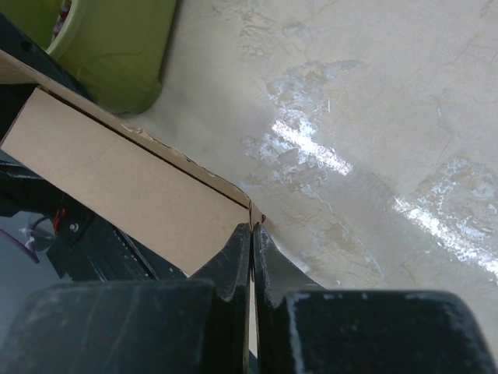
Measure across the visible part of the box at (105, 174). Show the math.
Actual span: about 5.5 cm
Opposite edges: (85, 205), (134, 130)
Span in the image = sqrt((134 - 85)^2 + (205 - 130)^2) = 90 px
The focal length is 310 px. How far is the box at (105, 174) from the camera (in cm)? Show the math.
Distance from the camera = focal length * actual span / span in the image = 310 * 5.5 / 90 = 18.9 cm
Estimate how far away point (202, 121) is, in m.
0.44
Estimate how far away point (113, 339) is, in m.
0.03
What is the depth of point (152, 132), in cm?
47.7
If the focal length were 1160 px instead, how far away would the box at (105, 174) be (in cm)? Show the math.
Distance from the camera = focal length * actual span / span in the image = 1160 * 5.5 / 90 = 70.9 cm
